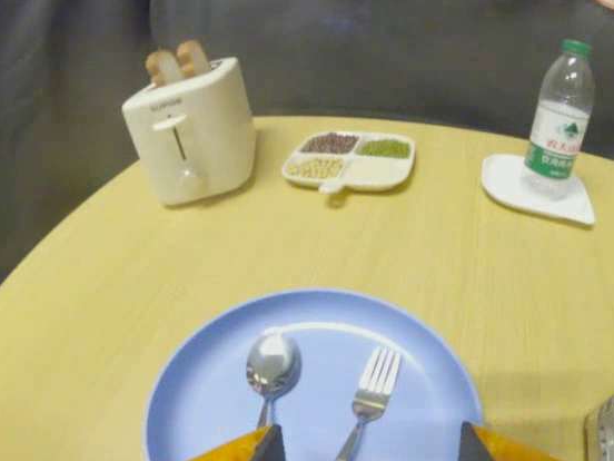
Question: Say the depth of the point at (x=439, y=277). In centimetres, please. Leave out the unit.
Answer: 28.7

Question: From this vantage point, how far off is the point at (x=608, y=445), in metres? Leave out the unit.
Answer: 0.129

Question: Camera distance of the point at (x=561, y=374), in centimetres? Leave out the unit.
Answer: 19.0

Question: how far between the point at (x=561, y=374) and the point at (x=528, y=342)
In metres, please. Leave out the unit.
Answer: 0.038

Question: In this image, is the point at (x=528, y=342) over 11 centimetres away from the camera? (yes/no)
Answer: Yes.

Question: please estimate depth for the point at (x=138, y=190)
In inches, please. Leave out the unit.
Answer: 20.3

